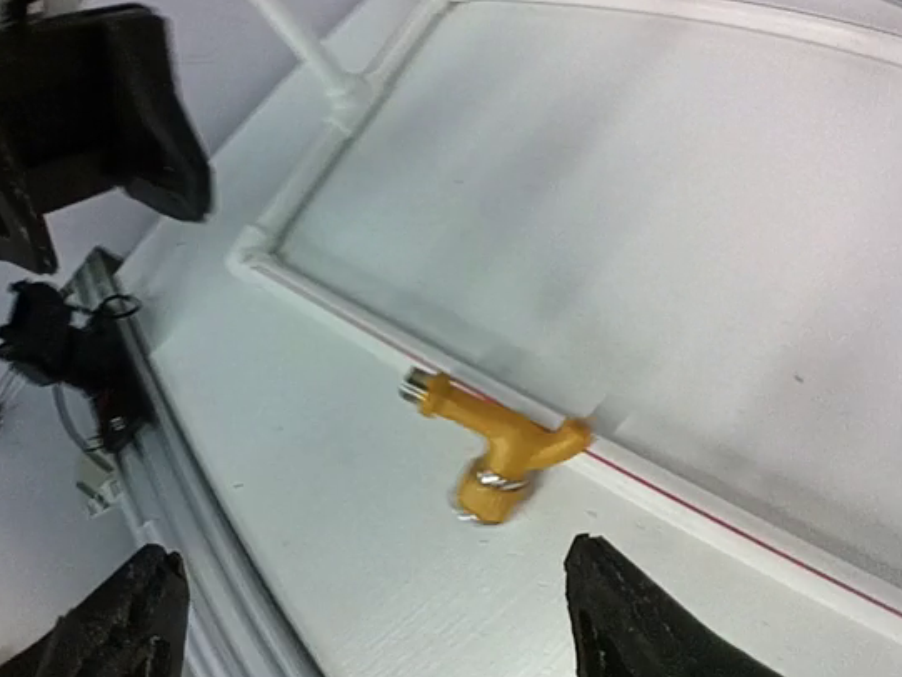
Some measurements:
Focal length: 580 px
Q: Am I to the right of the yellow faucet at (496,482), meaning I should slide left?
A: No
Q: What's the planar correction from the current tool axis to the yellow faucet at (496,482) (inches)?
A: The gripper should go 2.8 inches right and 6.1 inches down.
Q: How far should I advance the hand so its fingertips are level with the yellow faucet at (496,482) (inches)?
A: 6.8 inches from the fingertips.
